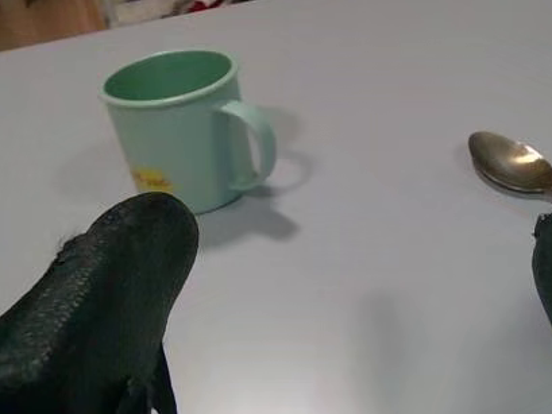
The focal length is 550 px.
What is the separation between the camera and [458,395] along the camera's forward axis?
8.55 inches

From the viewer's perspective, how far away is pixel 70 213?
36.1 centimetres

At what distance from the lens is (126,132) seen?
0.977ft

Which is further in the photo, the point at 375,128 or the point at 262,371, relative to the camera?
the point at 375,128

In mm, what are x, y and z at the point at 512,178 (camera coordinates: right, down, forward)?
(135, -16, 306)

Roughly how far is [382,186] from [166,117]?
0.135 meters

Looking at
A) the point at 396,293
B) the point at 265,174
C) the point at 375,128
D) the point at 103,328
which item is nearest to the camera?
the point at 103,328

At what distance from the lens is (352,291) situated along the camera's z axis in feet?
0.888

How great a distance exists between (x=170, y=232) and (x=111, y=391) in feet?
0.091

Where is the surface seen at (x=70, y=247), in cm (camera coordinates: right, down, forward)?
(-3.0, 0.6, 8.3)

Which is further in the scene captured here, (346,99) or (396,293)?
(346,99)

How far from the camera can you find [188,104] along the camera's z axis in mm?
286

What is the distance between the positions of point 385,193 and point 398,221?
0.091 feet

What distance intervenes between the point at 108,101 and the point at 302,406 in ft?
0.585

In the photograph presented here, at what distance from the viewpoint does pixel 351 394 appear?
0.226 m

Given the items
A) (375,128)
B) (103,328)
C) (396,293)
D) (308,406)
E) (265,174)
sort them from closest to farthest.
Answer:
(103,328) → (308,406) → (396,293) → (265,174) → (375,128)

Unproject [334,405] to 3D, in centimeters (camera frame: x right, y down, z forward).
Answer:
(2.4, 8.0, 22.3)

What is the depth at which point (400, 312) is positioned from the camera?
0.839ft

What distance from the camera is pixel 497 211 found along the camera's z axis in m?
0.300

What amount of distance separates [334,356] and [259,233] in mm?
95

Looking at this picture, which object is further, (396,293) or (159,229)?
(396,293)

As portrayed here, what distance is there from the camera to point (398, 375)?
22.9 cm

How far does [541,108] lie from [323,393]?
27.3 cm
